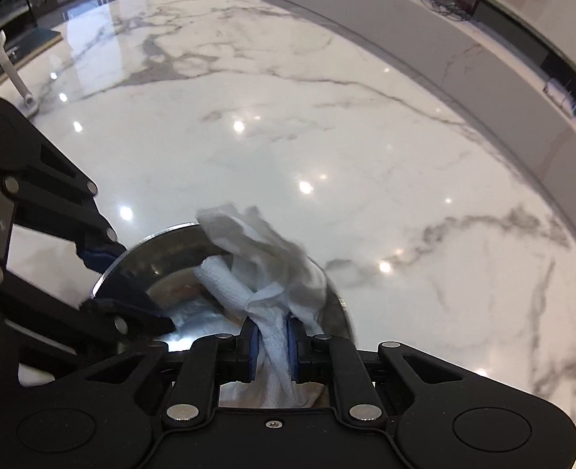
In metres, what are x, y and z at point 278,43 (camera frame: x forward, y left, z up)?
(0.389, 0.011, 0.275)

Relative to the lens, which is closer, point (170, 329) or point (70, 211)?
point (70, 211)

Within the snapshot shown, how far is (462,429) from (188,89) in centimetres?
36.8

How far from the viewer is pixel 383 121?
0.33 metres

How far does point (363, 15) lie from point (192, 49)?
1245 millimetres

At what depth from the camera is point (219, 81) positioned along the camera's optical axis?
0.33 meters

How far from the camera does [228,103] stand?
30.8 cm

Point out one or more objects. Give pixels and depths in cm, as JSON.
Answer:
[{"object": "wadded white paper towel", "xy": [273, 255], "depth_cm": 13.9}]

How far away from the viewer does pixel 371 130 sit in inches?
12.45

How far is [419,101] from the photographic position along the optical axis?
366mm

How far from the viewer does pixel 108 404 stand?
5.1cm

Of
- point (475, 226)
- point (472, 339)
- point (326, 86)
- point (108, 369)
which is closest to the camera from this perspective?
point (108, 369)

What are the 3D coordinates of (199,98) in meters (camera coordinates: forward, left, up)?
(0.307, 0.094, 0.148)

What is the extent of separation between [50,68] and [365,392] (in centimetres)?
55.5

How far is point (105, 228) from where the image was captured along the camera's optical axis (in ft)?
0.44

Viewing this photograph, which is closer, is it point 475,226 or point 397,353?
point 397,353

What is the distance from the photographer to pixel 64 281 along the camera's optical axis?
0.20 m

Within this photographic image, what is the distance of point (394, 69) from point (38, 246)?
1.611 ft
